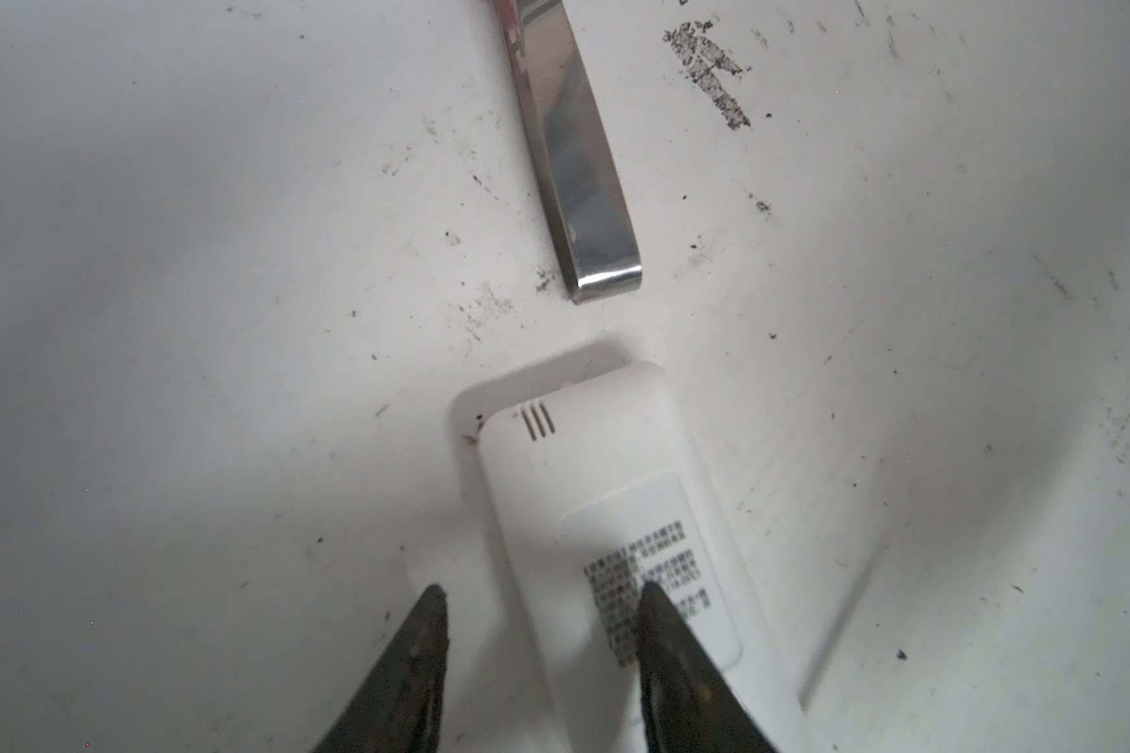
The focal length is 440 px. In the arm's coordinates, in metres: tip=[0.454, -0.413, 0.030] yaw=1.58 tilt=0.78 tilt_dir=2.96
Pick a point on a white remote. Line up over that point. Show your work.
White remote: at (578, 458)
Where the gripper would land: (529, 601)
Gap right in the picture ≈ 0.011 m
Gap up in the picture ≈ 0.030 m
Picture right, in the arm's axes = (cos(yaw), sin(yaw)) = (cos(1.58), sin(1.58)) = (-0.009, 1.000)
Picture up, in the arm's axes = (-sin(yaw), cos(yaw)) = (-1.000, -0.009)
Move = gap right * picture right + gap up * picture up = 0.011 * (-0.009, 1.000) + 0.030 * (-1.000, -0.009) = (-0.030, 0.011) m
New position = tip + move = (0.454, -0.413) + (-0.030, 0.011) = (0.424, -0.402) m
Distance to move = sqrt((-0.030)^2 + 0.011^2) = 0.032 m
Lined up before the move (within 0.02 m)? 0.032 >= 0.02, so no
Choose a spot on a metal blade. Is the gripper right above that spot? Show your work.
Metal blade: at (572, 141)
Where the gripper would land: (529, 601)
Gap right in the picture ≈ 0.011 m
Gap up in the picture ≈ 0.111 m
Picture right, in the arm's axes = (cos(yaw), sin(yaw)) = (cos(1.58), sin(1.58)) = (-0.009, 1.000)
Picture up, in the arm's axes = (-sin(yaw), cos(yaw)) = (-1.000, -0.009)
Move = gap right * picture right + gap up * picture up = 0.011 * (-0.009, 1.000) + 0.111 * (-1.000, -0.009) = (-0.111, 0.010) m
New position = tip + move = (0.454, -0.413) + (-0.111, 0.010) = (0.343, -0.403) m
Distance to move = sqrt((-0.111)^2 + 0.010^2) = 0.111 m
Lined up (within 0.02 m)? 0.111 >= 0.02, so no
